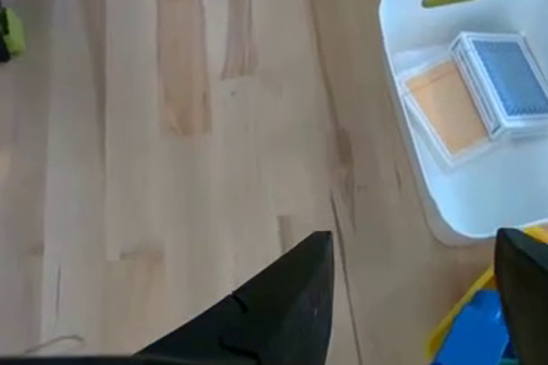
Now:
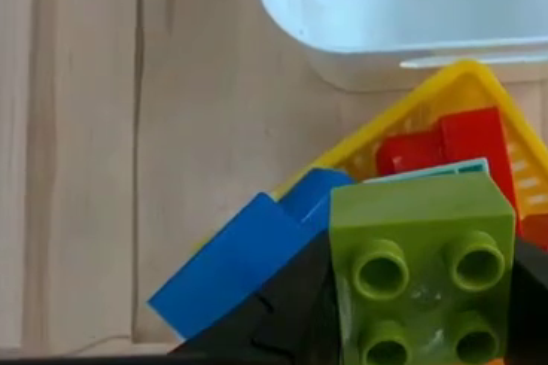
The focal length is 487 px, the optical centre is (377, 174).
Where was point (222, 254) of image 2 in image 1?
[458, 331]
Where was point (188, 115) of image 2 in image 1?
[373, 276]
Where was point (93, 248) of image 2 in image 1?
[335, 362]
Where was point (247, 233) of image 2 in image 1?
[465, 320]
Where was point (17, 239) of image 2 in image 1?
out of view
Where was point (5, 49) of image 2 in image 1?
[268, 257]
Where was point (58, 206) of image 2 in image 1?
hidden
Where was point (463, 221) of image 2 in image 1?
moved
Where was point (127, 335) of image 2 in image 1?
out of view
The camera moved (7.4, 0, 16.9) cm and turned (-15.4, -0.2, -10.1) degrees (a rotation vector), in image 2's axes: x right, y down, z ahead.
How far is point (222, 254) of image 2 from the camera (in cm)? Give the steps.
Match in image 1: (458, 331)
Lens distortion: small
Corrected for the turn = (458, 331) rotated by (15.4, 0.2, 10.1) degrees = (439, 207)
Shift in x = 439 − 222 = 217 px
Pixels from centre = 439 − 377 = 62 px
Depth = (focal length × move right − pixels from centre × move ahead) ÷ shift = (487 × 7.4 − 62 × 16.9) ÷ 217 = (3603.8 − 1047.8) ÷ 217 = 2556 ÷ 217 = 11.8 cm
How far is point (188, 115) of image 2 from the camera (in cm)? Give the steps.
Match in image 1: (373, 276)
Lens distortion: small
Corrected for the turn = (373, 276) rotated by (15.4, 0.2, 10.1) degrees = (369, 142)
Shift in x = 369 − 188 = 181 px
Pixels from centre = 369 − 377 = -8 px
Depth = (focal length × move right − pixels from centre × move ahead) ÷ shift = (487 × 7.4 − (-8) × 16.9) ÷ 181 = (3603.8 − (-135.2)) ÷ 181 = 3739 ÷ 181 = 20.7 cm
